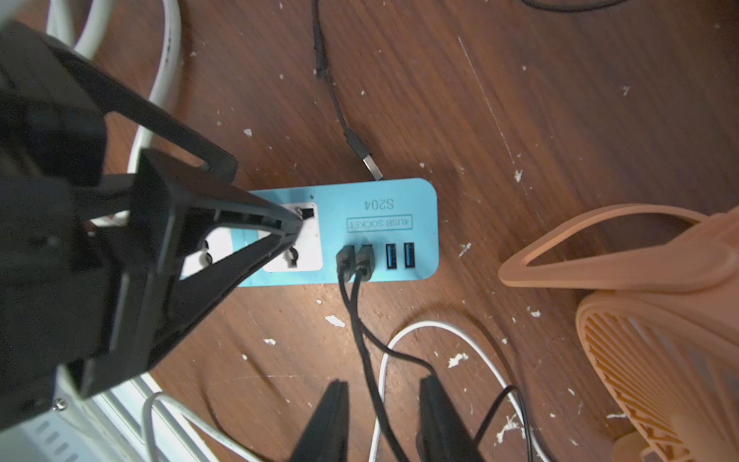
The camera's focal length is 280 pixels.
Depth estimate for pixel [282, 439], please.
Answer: In this image, the depth of pixel [282, 439] is roughly 20.7 centimetres.
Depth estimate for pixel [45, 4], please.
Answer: In this image, the depth of pixel [45, 4] is roughly 18.1 centimetres.
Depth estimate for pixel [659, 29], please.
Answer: In this image, the depth of pixel [659, 29] is roughly 14.7 centimetres.
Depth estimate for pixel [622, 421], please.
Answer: In this image, the depth of pixel [622, 421] is roughly 17.7 centimetres.
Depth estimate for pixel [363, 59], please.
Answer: In this image, the depth of pixel [363, 59] is roughly 16.4 centimetres.
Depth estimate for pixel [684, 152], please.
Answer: In this image, the depth of pixel [684, 152] is roughly 15.4 centimetres.
